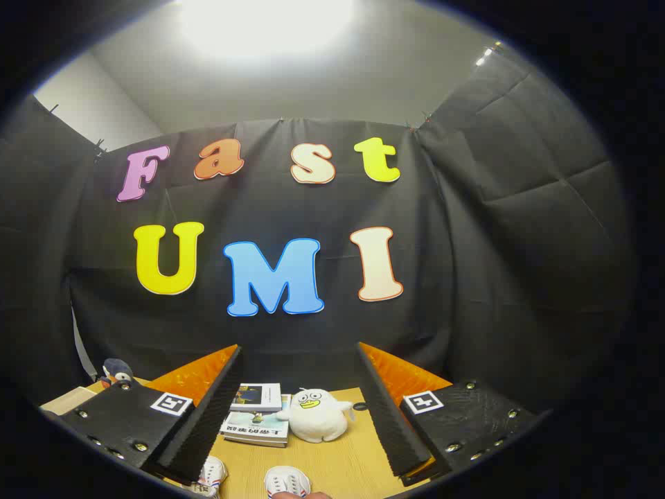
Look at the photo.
How far is the white plush duck at pixel (315, 414) from me, looking through this camera? Roughly is fine. Write numbers in words.
thirty-nine centimetres
Find the real distance, not the image one, between the point at (375, 133) and the white plush duck at pixel (315, 414). Roughly is fine. Write numbers in words.
one hundred twenty-seven centimetres
What's the range from the camera to the point at (251, 92)? Roughly is fine. Write numbers in words.
two hundred five centimetres
Depth estimate for the point at (352, 121), please. Roughly is fine. Write numbers in words.
one hundred centimetres
Going by depth from the camera, is the point at (145, 143) the nearer one relative to the point at (163, 345)?
no
The point at (377, 296) or the point at (375, 133): which one is farther away from the camera?
the point at (375, 133)
Quick one: depth of the point at (277, 136)? Roughly is fine. Write numbers in words.
ninety-three centimetres
